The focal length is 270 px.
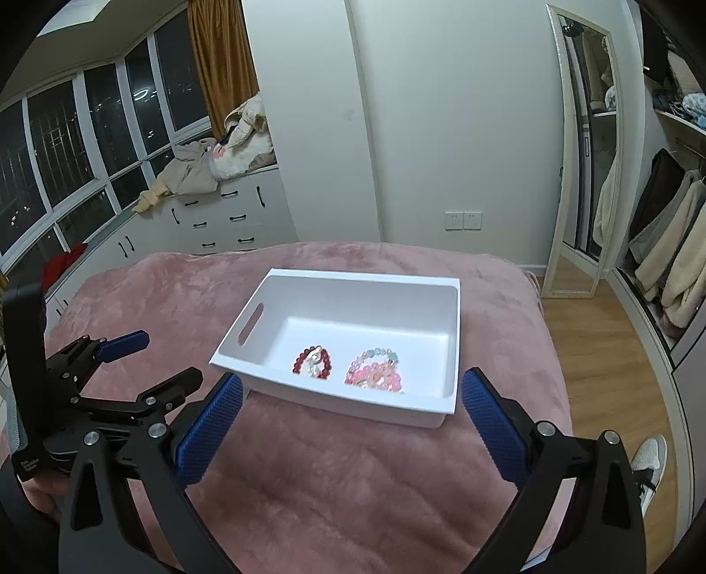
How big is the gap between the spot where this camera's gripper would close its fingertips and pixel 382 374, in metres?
0.247

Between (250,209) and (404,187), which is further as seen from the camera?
(250,209)

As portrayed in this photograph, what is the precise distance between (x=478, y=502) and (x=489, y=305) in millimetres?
299

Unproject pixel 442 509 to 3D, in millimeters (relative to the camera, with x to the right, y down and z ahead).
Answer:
(97, 232, 212)

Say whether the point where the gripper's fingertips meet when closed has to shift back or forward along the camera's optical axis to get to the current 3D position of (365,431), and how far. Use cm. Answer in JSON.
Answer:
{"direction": "forward", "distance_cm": 17.8}

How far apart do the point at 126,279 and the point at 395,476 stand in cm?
88.5

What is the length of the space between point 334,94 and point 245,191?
2.909ft

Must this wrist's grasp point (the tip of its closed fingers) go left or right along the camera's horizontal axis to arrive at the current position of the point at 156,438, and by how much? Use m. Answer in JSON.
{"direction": "left", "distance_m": 0.062}

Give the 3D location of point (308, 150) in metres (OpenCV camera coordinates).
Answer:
(-0.173, -0.559, 0.945)

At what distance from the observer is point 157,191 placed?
1470 mm

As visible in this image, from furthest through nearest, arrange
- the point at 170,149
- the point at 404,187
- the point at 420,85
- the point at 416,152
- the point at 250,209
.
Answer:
the point at 170,149 → the point at 250,209 → the point at 404,187 → the point at 416,152 → the point at 420,85

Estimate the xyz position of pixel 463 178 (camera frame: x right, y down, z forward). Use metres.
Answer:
(0.477, -0.498, 1.028)

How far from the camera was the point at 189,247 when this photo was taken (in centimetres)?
181.4

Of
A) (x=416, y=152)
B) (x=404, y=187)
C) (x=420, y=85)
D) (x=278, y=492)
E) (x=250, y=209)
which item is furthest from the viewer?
(x=250, y=209)

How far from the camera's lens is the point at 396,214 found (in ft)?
3.948

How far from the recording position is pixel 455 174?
102.3 centimetres

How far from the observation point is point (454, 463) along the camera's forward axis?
0.804 feet

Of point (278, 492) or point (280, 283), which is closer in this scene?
point (278, 492)

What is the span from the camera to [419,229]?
1.233 meters

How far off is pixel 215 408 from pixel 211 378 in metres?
0.385

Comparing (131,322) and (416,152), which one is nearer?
(131,322)

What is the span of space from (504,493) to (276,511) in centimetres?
26.2

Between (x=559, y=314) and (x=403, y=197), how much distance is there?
37.20 inches

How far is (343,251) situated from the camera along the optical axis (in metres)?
0.592

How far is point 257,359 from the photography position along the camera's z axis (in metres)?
0.398

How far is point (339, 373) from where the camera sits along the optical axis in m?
0.378

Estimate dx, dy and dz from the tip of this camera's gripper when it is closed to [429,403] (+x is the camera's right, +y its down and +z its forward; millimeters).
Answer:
(68, 62, 95)
